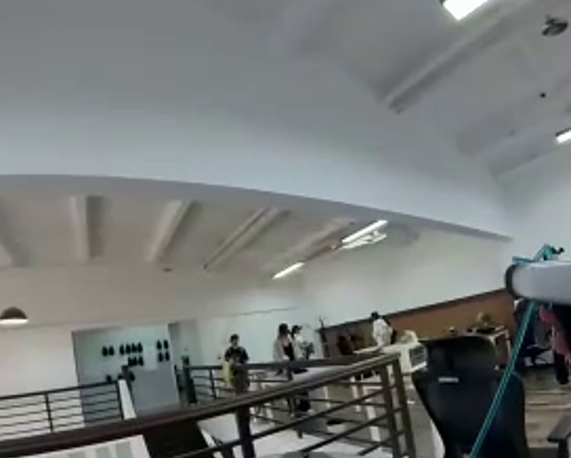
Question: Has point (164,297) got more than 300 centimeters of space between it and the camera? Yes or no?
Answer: Yes.

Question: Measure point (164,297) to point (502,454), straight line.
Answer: 666 centimeters.

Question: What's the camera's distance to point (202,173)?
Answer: 175 centimeters.

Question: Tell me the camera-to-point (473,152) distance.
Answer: 402 centimeters.

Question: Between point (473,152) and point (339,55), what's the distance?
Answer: 244 centimeters.

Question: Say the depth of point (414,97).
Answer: 310 centimeters.

